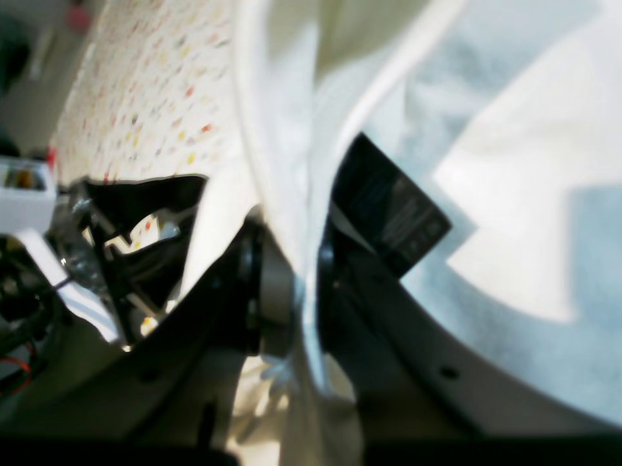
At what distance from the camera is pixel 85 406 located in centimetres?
4.9

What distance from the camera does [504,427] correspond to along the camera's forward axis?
0.156ft

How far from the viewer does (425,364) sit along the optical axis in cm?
5.8

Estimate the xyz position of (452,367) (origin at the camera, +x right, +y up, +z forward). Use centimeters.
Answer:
(2.3, -2.2, 5.8)

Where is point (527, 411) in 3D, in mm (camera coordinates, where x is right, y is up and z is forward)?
(30, -25, 50)

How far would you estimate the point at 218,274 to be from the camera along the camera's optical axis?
3.27 inches

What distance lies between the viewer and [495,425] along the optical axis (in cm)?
4.8

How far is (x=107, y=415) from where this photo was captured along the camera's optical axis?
4.7cm

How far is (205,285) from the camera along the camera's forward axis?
0.260ft

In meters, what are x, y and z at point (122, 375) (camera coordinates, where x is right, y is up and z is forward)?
(-0.030, -0.023, 0.055)

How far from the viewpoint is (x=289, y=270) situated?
8.6cm

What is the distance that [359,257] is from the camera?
0.289 ft
